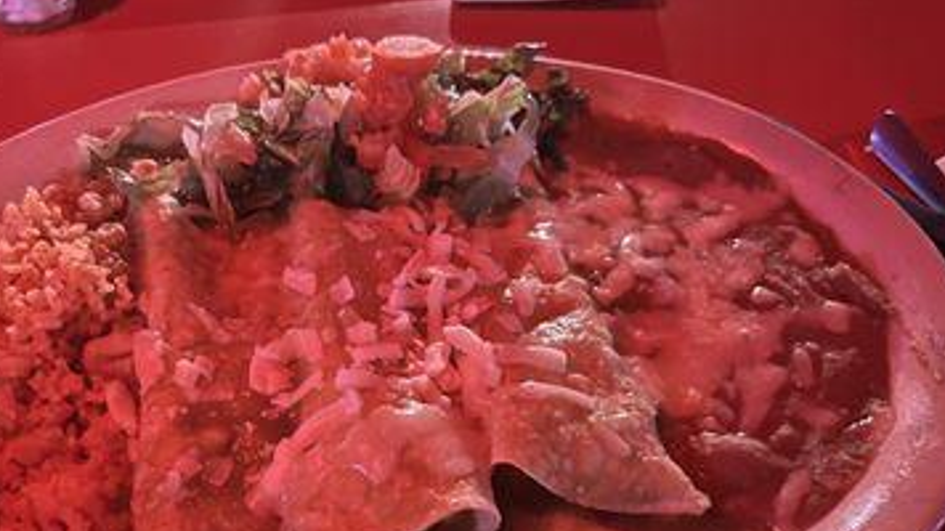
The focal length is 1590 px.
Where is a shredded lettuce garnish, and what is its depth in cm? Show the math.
Pixel: (357, 131)
Edges: (86, 163), (585, 104)
Apparent size = √((585 − 86)² + (163 − 104)²) = 502 px
Real size ≈ 15.6 cm
Distance = focal length × real size ÷ apparent size = 1590 × 15.6 ÷ 502 = 49.4 cm
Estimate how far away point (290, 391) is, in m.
0.440
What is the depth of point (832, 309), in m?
0.466
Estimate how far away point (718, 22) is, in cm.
62.5
